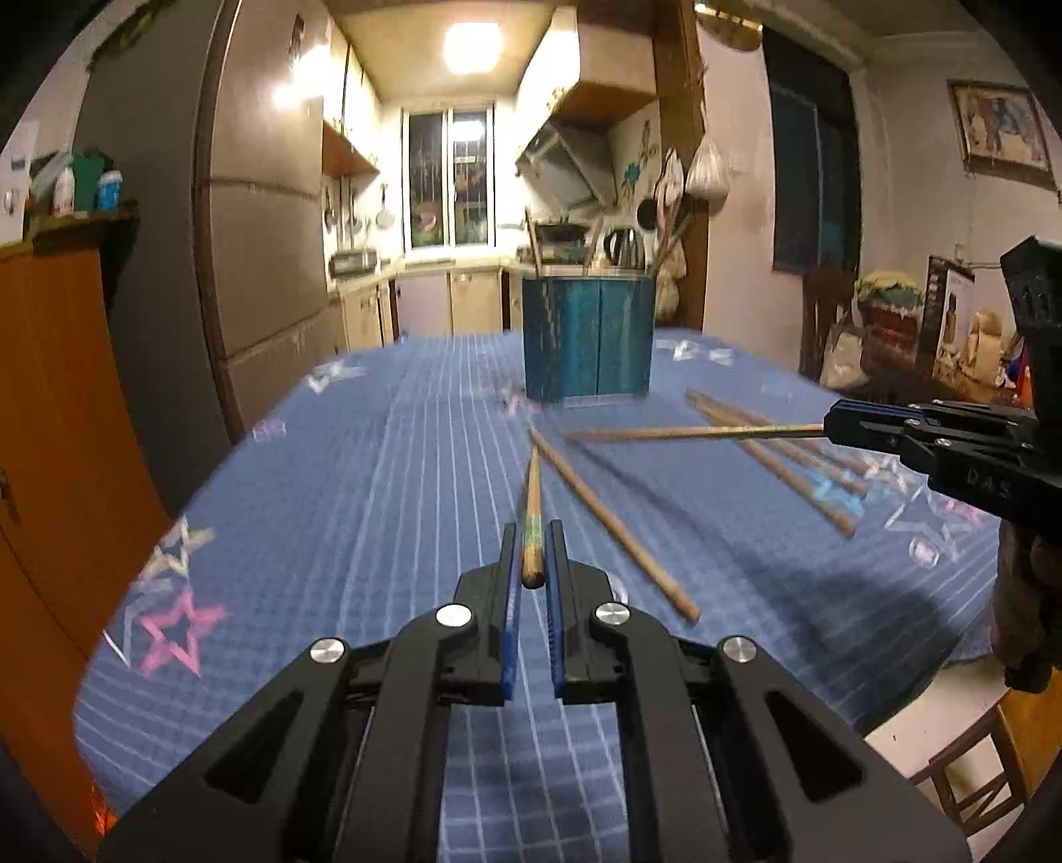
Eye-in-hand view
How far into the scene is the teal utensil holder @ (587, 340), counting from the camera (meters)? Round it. 0.41 meters
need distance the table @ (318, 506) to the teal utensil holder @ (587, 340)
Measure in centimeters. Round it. 30 centimeters
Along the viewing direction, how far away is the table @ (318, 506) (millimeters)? 275 millimeters
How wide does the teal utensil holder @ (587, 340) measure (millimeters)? 143 millimeters
